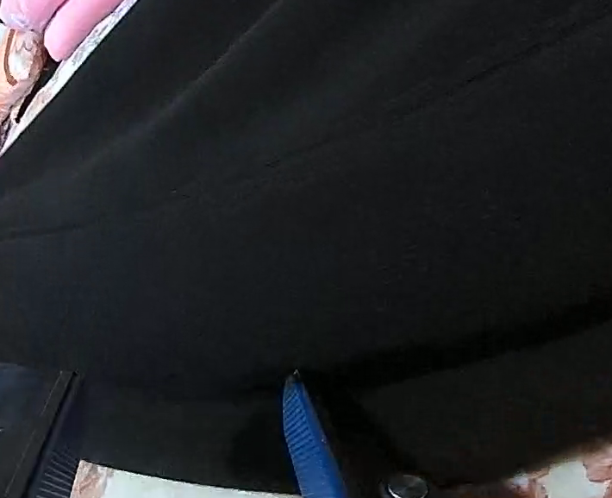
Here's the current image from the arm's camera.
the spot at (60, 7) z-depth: 1.299 m
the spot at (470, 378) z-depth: 0.108 m
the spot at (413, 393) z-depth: 0.115 m
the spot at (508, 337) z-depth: 0.104 m
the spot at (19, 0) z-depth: 1.272 m
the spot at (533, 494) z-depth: 0.091 m
